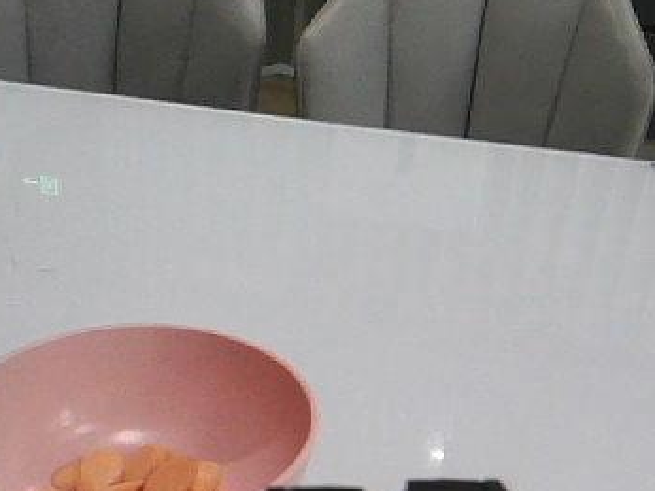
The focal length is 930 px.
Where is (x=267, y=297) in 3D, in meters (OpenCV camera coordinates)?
(-0.037, 0.032, 0.571)

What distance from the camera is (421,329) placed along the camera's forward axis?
1.800 ft

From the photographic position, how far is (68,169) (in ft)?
2.462

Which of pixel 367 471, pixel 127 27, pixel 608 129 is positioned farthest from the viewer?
pixel 127 27

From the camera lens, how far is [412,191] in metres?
0.768

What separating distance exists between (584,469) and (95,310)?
0.934ft

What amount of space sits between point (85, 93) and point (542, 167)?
1.488 feet

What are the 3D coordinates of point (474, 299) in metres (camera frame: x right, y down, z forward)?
(0.095, 0.035, 0.592)

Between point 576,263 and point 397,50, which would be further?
point 397,50

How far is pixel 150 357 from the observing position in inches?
16.08

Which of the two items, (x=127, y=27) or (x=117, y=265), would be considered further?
(x=127, y=27)

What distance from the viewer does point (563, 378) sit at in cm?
51.1

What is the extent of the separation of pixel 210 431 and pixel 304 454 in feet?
0.280

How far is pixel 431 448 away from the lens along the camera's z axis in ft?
1.442

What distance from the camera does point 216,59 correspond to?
4.372 ft

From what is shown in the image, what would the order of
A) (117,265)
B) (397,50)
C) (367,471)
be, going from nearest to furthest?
(367,471) < (117,265) < (397,50)

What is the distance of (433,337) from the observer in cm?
54.3

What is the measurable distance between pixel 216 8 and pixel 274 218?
71.5 centimetres

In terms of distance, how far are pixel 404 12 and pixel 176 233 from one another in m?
0.764

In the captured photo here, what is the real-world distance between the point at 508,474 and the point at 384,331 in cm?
14.2

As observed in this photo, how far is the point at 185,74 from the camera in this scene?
1.385 metres

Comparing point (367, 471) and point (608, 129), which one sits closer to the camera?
point (367, 471)

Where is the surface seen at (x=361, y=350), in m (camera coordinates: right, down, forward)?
(0.019, 0.059, 0.522)
